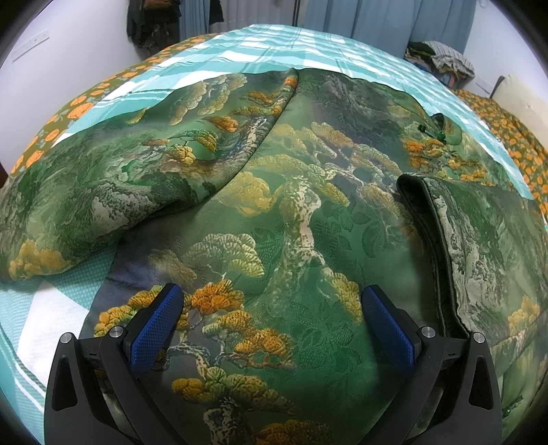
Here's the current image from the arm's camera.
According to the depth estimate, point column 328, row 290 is 9.8 centimeters from the camera.
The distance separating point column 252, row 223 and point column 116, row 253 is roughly 8.1 centimeters.
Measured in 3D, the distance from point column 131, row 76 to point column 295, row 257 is 49.5 centimeters.
